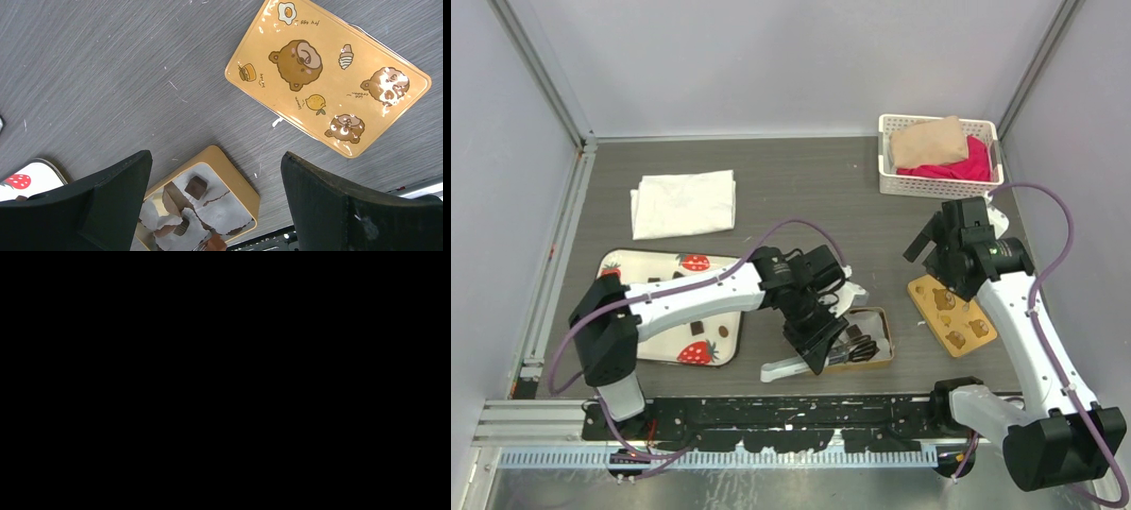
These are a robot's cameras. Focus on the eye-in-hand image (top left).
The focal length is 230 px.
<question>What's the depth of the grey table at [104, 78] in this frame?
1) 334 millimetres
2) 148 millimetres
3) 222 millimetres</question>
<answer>1)</answer>
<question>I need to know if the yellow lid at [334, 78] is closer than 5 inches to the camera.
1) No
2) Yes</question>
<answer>1)</answer>
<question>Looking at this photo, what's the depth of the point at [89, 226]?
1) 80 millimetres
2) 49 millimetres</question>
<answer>1)</answer>
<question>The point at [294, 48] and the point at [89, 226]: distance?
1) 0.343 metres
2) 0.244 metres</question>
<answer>2)</answer>
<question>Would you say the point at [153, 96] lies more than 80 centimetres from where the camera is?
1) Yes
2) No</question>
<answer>2)</answer>
